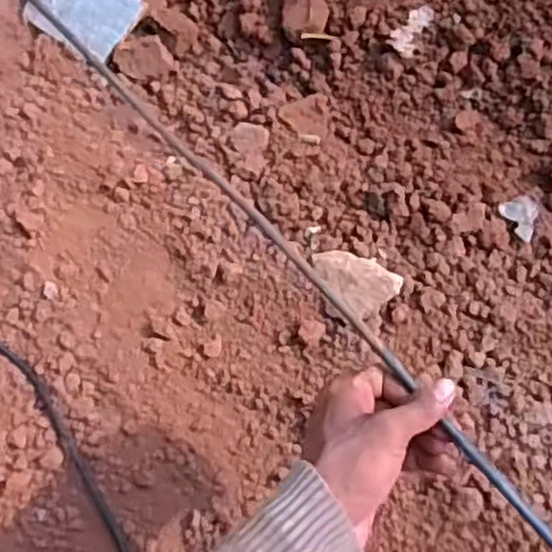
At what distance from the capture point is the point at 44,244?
32.24 inches

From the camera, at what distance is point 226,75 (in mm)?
879

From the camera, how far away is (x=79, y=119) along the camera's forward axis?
88.8cm

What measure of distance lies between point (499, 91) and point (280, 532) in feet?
1.83

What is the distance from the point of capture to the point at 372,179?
2.564 ft

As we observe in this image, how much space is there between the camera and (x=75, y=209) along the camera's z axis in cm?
83.9

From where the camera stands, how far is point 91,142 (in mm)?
875

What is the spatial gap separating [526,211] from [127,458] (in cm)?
44.9

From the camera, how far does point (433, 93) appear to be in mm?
823

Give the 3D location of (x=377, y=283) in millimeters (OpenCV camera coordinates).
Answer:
(102, 4, 732)

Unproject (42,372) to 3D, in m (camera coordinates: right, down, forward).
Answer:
(-0.215, 0.084, 0.757)

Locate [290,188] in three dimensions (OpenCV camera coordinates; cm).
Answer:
(1.8, -9.7, 79.8)

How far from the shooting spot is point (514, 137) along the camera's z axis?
0.78 metres

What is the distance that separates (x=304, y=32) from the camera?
838 millimetres
